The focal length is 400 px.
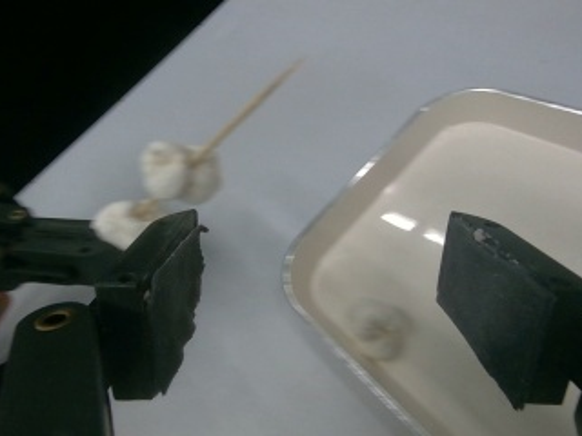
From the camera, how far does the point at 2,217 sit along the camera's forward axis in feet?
0.524

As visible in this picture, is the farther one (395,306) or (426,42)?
(426,42)

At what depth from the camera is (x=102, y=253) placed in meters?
0.155

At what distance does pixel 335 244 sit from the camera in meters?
0.212

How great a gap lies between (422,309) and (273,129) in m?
0.171

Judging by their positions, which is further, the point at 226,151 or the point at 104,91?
the point at 104,91

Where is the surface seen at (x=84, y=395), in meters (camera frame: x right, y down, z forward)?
(-0.027, 0.023, 0.050)

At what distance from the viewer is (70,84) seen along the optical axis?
60.1 centimetres

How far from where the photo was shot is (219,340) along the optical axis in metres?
0.212

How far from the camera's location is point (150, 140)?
13.97 inches

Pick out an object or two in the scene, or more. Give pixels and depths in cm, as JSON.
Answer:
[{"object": "tray", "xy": [406, 137], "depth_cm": 21.5}, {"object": "blurred marshmallow", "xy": [381, 329], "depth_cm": 17.5}]

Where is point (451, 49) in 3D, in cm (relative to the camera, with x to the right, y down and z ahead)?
(10.5, -11.0, 26.0)

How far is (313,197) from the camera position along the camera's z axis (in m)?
0.240

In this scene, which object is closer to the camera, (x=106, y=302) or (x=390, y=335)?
(x=106, y=302)

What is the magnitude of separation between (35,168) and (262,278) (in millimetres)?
594

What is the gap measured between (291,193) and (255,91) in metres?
0.124

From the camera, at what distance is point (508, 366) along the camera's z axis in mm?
77

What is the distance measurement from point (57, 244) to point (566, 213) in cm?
21.4
